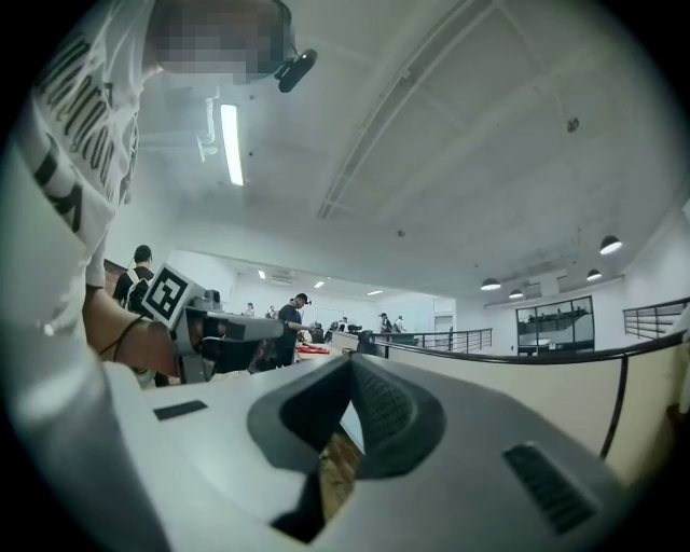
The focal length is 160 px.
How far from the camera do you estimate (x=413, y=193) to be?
9.394 ft

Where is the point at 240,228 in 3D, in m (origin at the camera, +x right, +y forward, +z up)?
(-2.247, 2.802, 0.889)

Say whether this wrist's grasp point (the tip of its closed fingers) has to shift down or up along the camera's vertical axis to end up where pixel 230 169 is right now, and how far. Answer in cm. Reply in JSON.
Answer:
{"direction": "up", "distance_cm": 133.4}

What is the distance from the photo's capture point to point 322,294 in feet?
21.41

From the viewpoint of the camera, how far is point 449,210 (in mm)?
3156

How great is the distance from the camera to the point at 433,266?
4604 mm

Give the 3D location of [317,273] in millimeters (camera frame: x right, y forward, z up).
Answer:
(-733, 3272, -20)

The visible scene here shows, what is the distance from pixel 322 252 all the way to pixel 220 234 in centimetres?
213.2

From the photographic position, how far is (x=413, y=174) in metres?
2.46

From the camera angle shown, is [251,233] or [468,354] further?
[251,233]

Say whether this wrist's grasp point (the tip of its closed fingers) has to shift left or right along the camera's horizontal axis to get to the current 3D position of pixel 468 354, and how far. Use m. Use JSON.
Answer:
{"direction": "right", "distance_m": 0.831}

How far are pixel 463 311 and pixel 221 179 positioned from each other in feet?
27.12

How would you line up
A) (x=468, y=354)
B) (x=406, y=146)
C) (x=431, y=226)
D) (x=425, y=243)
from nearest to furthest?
(x=468, y=354) < (x=406, y=146) < (x=431, y=226) < (x=425, y=243)

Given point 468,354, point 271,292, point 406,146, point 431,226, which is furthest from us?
point 271,292

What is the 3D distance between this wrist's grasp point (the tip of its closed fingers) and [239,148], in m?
2.23

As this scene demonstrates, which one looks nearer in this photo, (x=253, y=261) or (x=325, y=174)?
(x=325, y=174)

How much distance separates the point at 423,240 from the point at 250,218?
4.39 m

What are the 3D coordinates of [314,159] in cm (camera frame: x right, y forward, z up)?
(-59.4, 213.8, 173.0)

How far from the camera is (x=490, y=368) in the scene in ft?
2.38

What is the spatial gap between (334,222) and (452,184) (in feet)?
8.41

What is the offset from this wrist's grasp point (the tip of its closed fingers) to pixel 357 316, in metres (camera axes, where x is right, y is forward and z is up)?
(0.190, 6.715, -1.850)

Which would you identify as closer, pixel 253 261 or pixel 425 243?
pixel 253 261

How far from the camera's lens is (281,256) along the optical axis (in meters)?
3.03

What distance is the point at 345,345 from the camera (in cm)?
249.2

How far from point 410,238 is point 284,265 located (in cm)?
338.6

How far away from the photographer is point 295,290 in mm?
6724

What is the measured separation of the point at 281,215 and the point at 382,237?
8.019 ft
